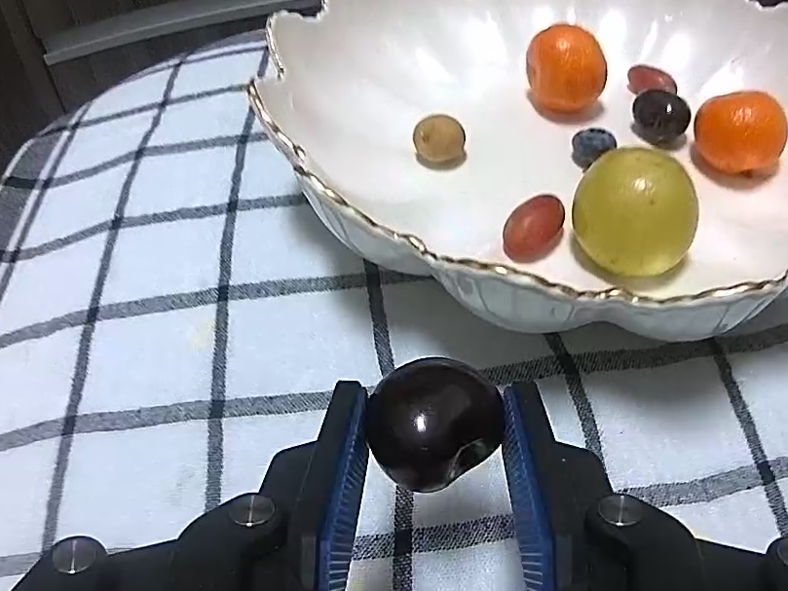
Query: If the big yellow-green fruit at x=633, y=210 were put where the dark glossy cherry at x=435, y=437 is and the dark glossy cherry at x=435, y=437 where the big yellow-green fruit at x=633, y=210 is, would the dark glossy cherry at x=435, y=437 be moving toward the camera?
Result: No.
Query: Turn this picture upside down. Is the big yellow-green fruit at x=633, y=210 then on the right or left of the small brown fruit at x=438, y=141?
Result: Left.
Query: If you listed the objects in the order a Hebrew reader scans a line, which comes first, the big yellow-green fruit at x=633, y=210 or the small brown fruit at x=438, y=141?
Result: The big yellow-green fruit.
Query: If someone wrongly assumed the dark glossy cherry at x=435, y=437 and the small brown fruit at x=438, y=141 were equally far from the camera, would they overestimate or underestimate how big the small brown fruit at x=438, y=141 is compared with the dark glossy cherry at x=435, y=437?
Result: Underestimate.
